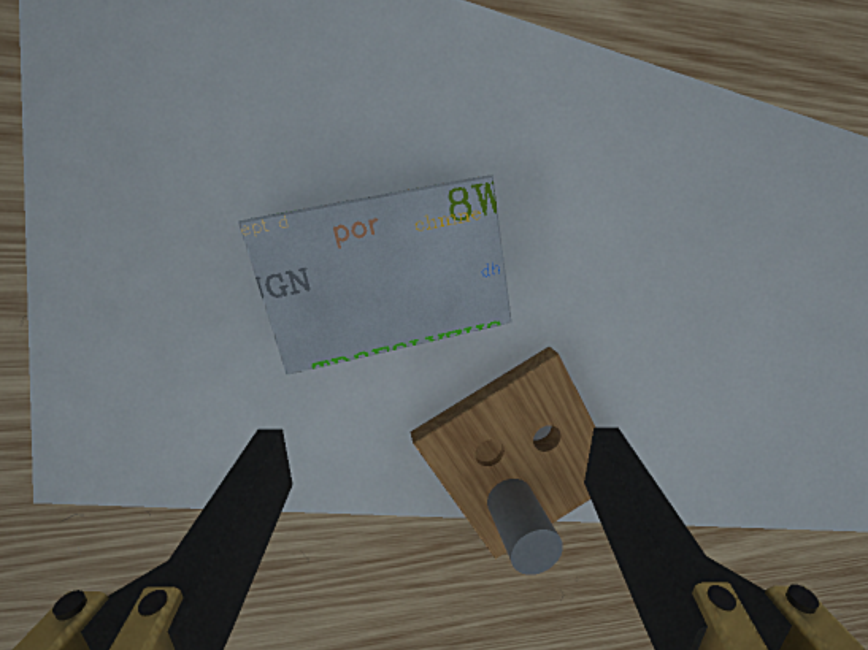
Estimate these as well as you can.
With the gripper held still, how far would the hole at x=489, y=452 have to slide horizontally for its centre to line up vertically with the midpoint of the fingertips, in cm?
5.0 centimetres.
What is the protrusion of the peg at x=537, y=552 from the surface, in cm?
3.3 centimetres.
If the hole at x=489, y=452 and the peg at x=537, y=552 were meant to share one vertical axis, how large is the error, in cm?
2.9 centimetres.
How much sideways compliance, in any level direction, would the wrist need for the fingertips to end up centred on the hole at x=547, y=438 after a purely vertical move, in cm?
7.0 centimetres.
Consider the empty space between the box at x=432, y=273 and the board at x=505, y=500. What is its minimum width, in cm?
3.3 centimetres.
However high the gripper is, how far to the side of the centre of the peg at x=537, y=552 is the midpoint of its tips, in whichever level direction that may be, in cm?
7.8 centimetres.
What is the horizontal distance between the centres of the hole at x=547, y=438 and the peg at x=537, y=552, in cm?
3.6 centimetres.
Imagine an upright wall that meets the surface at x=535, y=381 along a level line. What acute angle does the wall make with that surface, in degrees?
89°.
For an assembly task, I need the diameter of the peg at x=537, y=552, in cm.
2.3 centimetres.
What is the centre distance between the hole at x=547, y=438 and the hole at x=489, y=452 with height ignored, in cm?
2.9 centimetres.
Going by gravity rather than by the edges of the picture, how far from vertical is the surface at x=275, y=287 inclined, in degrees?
90°.
